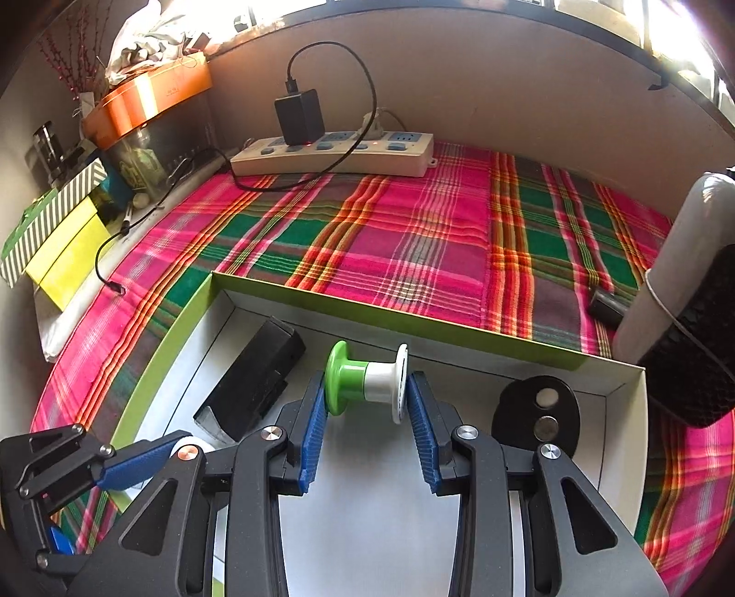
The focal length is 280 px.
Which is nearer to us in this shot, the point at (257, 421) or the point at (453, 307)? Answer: The point at (257, 421).
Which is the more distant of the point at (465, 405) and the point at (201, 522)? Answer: The point at (465, 405).
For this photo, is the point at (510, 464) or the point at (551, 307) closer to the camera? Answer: The point at (510, 464).
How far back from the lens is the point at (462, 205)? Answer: Approximately 22.1 centimetres.
